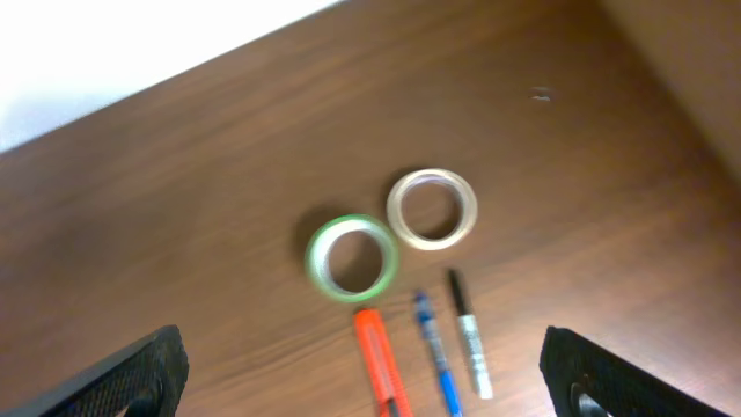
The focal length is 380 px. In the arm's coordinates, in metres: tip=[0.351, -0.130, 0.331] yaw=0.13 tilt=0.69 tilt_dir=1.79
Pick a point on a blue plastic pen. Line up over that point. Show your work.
Blue plastic pen: at (425, 316)
Going straight down, the gripper lands at: (389, 316)
Error right in the image ≈ 0.040 m
Error up in the image ≈ 0.000 m
Image right, in the arm's axes = (cos(yaw), sin(yaw)) = (cos(0.13), sin(0.13)) = (0.992, 0.130)
Image up, in the arm's axes = (-sin(yaw), cos(yaw)) = (-0.130, 0.992)
Move = error right × image right + error up × image up = 0.040 × (0.992, 0.130) + 0.000 × (-0.130, 0.992) = (0.040, 0.005) m
New position = tip + move = (0.351, -0.130) + (0.040, 0.005) = (0.391, -0.125) m
Length of the move = √(0.040² + 0.005²) = 0.040 m
Lined up before the move (within 0.02 m)? 0.040 ≥ 0.02, so no
